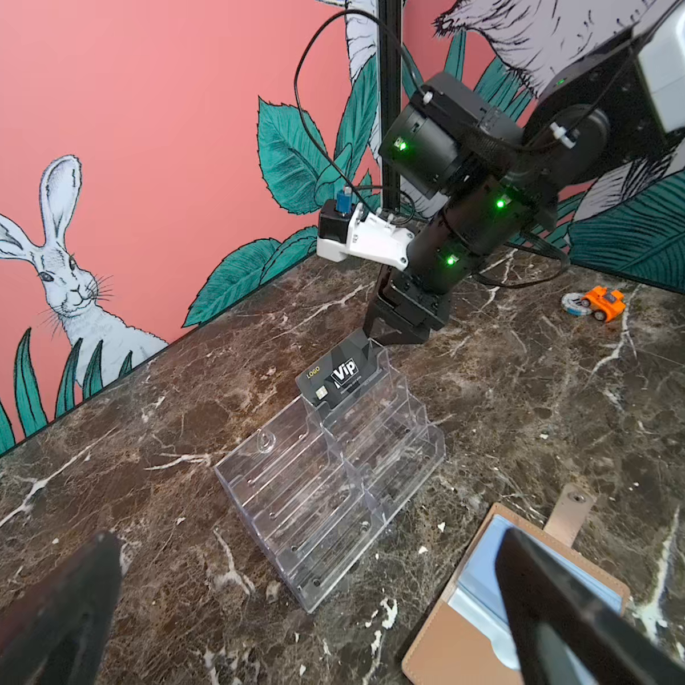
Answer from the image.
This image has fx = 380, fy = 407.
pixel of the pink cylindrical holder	no pink cylindrical holder in view
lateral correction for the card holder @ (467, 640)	right by 12.1 cm
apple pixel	no apple visible
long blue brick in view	no
